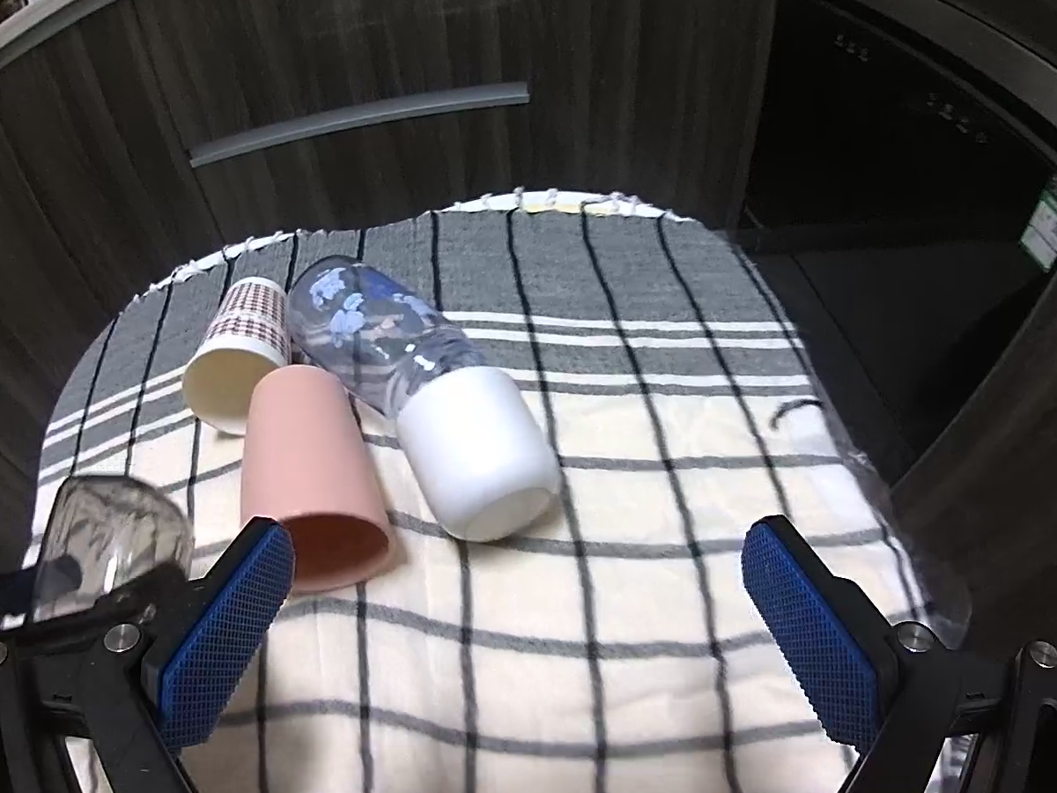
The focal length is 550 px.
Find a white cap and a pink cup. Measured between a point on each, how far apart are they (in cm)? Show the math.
White cap: at (476, 450), depth ≈ 24.0 cm
Pink cup: at (311, 478), depth ≈ 22.5 cm
Gap in the image plane ≈ 7.4 cm
Depth gap = 24.0 - 22.5 = 1.5 cm
Straight-line distance = sqrt(gap in the image plane^2 + depth gap^2) = sqrt(7.4^2 + 1.5^2) = 7.6 cm
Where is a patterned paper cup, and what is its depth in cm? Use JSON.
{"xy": [247, 343], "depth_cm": 28.6}
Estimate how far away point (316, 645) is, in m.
0.237
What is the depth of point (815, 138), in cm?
67.7
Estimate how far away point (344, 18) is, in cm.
65.4
